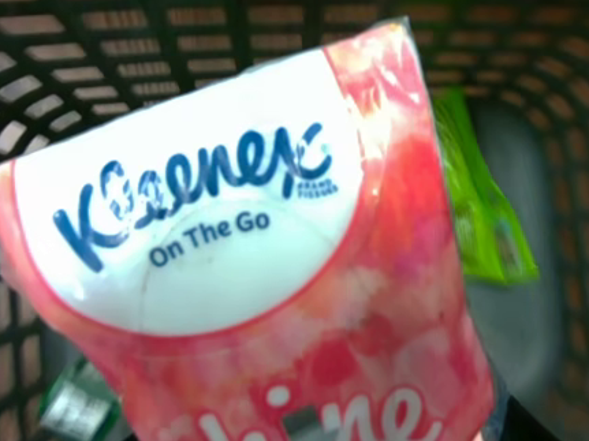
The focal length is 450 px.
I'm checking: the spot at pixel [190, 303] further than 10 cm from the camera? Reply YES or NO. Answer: NO
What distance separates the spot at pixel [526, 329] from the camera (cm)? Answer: 31.9
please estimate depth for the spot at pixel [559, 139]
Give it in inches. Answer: 11.5
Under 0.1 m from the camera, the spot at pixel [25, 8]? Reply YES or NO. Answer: NO
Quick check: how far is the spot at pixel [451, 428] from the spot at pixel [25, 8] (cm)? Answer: 22.4
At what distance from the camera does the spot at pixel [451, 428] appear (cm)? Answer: 6.9
